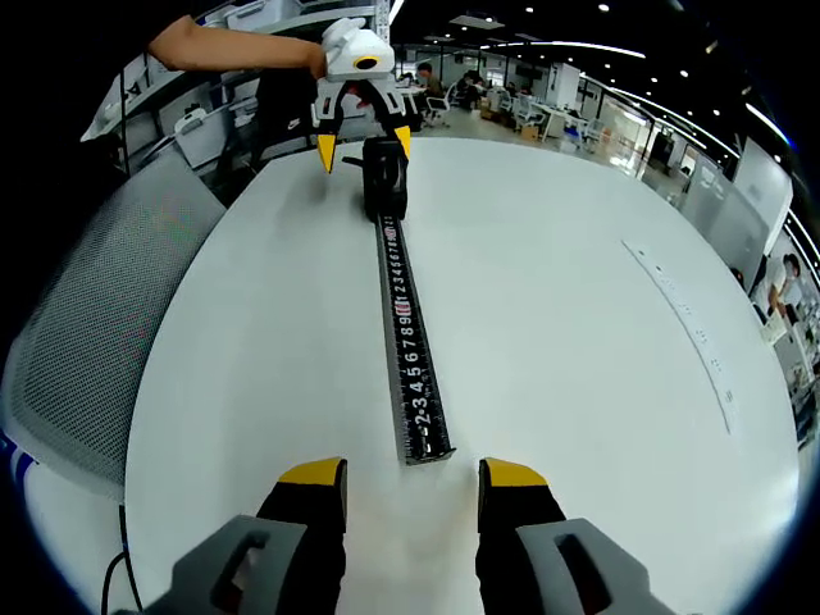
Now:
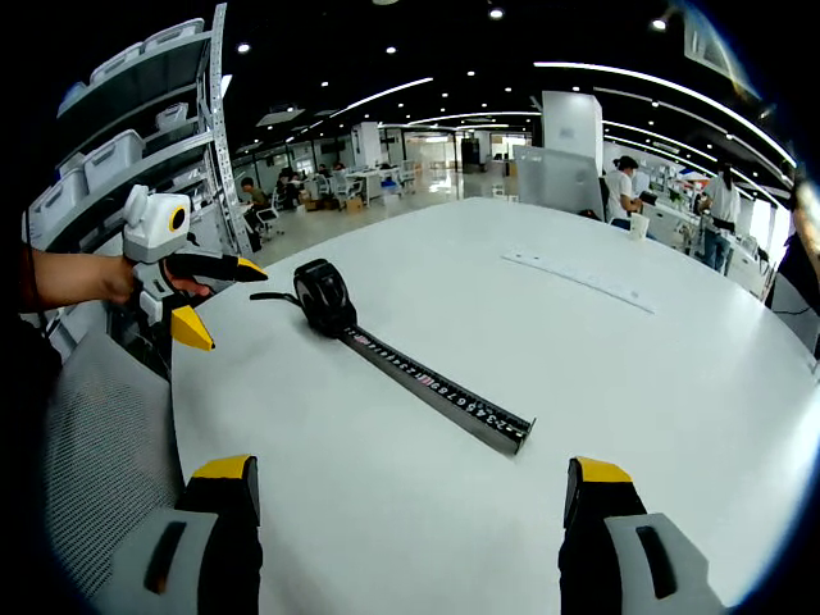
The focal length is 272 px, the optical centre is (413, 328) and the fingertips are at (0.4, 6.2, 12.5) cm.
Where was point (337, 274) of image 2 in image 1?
[400, 157]
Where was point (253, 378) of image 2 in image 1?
[280, 228]
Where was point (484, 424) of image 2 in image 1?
[403, 404]
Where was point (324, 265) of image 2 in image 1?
[395, 143]
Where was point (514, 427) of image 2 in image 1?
[430, 436]
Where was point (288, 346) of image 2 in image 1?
[331, 212]
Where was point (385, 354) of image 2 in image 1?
[395, 258]
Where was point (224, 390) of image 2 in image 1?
[254, 230]
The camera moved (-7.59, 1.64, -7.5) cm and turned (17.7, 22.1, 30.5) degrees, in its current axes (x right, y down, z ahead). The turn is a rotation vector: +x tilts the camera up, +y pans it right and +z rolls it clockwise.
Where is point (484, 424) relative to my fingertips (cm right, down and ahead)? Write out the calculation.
Match in image 1: (403, 404)
Lens distortion: small
Without the rotation = (403, 404) rotated by (-17.7, -22.1, -30.5) degrees = (363, 536)
Parallax in x = 363 - 484 = -121 px
Pixels from centre = 363 - 413 = -50 px
Depth = (focal length × move right - pixels from centre × move ahead) / parallax = (272 × (-7.59) - (-50) × (-7.5)) / (-121) = (-2064.48 - 375) / (-121) = -2439.48 / (-121) = 20.2 cm
Right of the camera ≈ 5.7 cm
Down from the camera ≈ 7.7 cm
Offset = (right, down, depth) - fingertips = (5.7, 7.7, 20.2) - (0.4, 6.2, 12.5) = (5.3, 1.5, 7.7) cm
Between the fingers? no
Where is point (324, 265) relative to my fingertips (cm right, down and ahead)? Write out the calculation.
Match in image 1: (395, 143)
Lens distortion: too large to triangulate
Depth by eye ≈ 30.1 cm
Right of the camera ≈ -10.3 cm
Down from the camera ≈ -7.3 cm
Offset = (right, down, depth) - fingertips = (-10.3, -7.3, 30.1) - (0.4, 6.2, 12.5) = (-10.7, -13.5, 17.6) cm
Between the fingers? no
